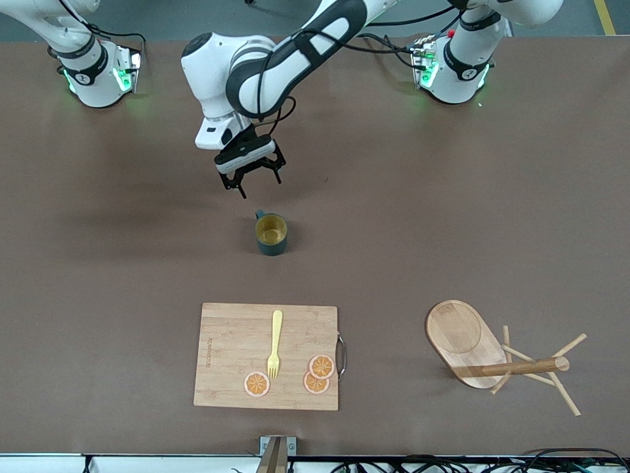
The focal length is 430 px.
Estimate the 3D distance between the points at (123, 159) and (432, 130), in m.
0.891
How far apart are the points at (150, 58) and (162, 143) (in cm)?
31.7
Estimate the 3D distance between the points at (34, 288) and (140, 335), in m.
0.307
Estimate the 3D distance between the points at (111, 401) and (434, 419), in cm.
73.9
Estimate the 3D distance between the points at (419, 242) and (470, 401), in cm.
39.4
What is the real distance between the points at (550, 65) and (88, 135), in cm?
140.9
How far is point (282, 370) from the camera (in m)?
1.003
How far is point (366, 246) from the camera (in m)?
1.123
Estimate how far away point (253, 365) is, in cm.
101.0
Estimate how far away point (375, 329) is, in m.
1.048
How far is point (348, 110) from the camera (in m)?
1.276
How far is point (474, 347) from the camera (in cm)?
101.6
